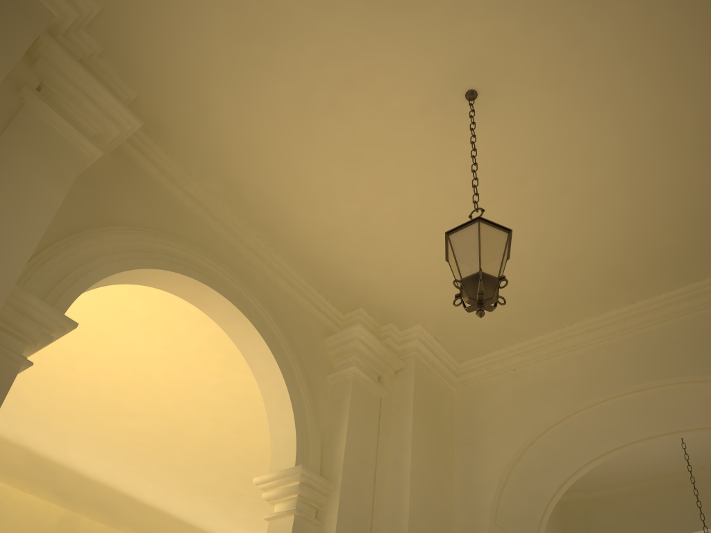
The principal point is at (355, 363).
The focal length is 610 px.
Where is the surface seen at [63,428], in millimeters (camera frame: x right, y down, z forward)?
(-5389, 1202, 11223)

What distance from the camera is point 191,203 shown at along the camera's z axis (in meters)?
6.27

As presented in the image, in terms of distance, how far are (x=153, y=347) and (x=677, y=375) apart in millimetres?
6860

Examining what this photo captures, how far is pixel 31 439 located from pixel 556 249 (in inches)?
402

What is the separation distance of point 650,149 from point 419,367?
358 centimetres

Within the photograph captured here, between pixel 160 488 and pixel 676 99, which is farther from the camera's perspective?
pixel 160 488

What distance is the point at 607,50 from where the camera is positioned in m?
4.88

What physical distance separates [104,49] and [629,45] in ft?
14.3

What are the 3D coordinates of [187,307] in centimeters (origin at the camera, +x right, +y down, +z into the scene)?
(-224, -75, 809)

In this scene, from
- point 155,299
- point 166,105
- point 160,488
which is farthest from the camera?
point 160,488

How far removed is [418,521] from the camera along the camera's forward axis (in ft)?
21.9

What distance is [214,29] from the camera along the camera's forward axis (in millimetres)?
5026

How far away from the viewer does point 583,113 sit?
5.32 m

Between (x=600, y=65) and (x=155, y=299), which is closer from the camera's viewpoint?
(x=600, y=65)

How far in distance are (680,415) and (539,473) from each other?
5.85ft

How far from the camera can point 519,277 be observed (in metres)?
6.98

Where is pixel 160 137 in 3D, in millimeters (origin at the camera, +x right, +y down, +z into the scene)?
(-1892, -2193, 5906)

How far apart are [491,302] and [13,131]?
369 centimetres

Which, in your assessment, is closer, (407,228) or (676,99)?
(676,99)

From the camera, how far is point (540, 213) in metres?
6.23

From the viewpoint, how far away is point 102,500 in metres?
13.9

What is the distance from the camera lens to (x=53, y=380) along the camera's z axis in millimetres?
9900

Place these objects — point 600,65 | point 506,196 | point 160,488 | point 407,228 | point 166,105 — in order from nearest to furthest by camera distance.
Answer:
point 600,65, point 166,105, point 506,196, point 407,228, point 160,488
